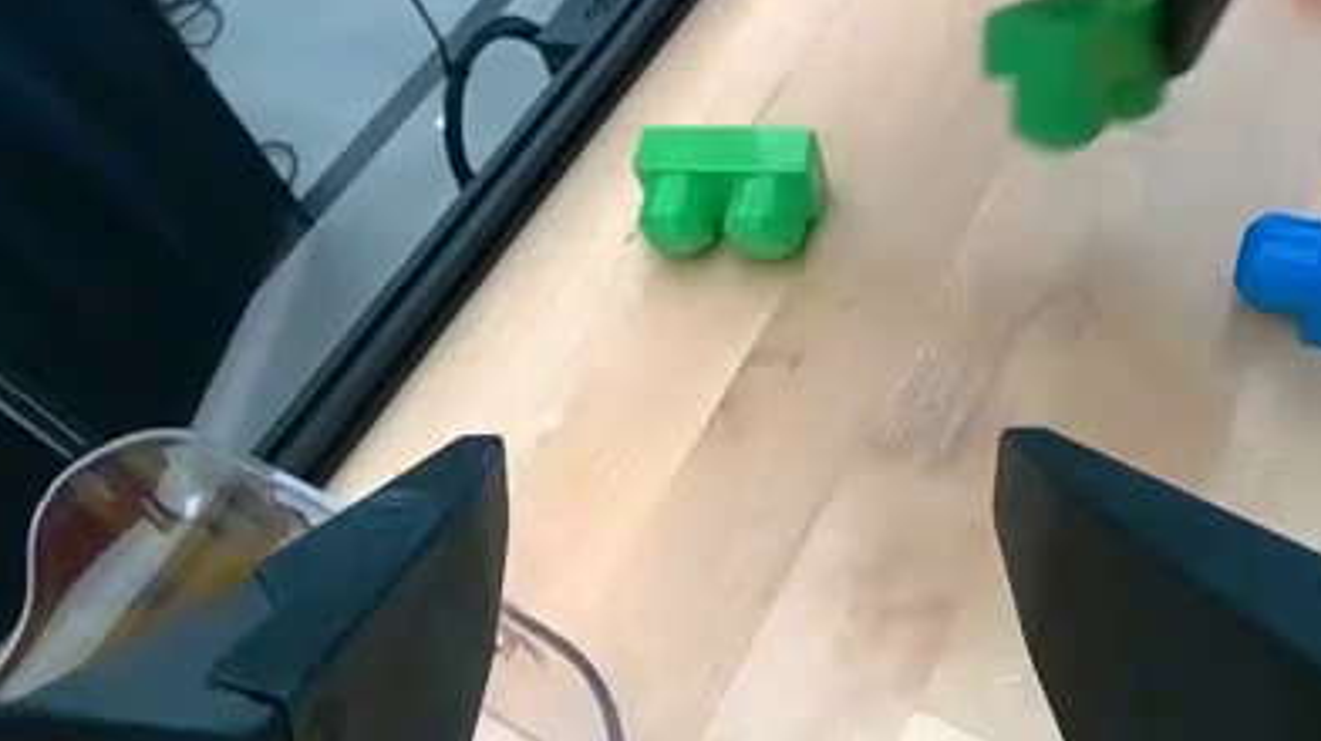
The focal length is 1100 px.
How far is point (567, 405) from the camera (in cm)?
37.4
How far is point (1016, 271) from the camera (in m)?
0.358
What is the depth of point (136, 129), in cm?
149.2
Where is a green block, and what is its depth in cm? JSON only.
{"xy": [729, 180], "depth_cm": 38.0}
